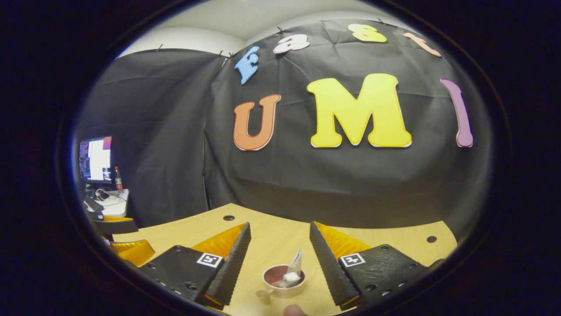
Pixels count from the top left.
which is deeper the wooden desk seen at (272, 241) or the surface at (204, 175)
the surface at (204, 175)

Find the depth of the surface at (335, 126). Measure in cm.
approximately 46.3 cm

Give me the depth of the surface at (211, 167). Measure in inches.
approximately 33.7 in

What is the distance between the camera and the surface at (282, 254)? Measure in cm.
approximately 34.7 cm

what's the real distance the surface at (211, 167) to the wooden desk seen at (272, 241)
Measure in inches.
approximately 26.6 in

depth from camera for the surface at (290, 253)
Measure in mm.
approximately 349 mm

